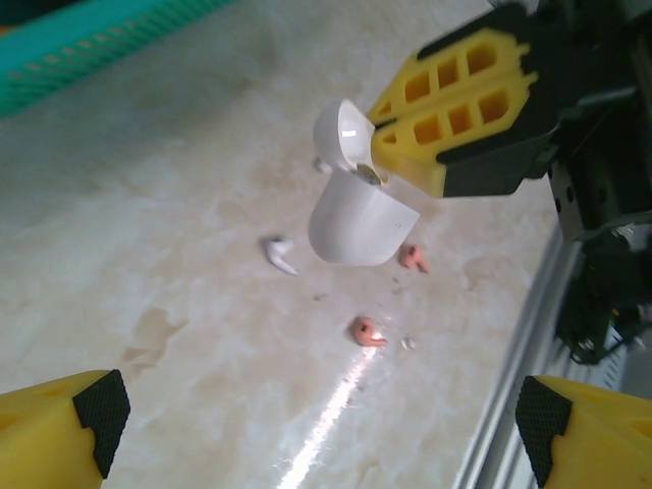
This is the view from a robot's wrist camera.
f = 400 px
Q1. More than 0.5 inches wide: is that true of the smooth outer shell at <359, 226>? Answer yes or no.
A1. Yes.

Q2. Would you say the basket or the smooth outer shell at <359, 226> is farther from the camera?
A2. basket

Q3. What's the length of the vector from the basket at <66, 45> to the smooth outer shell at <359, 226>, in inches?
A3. 6.7

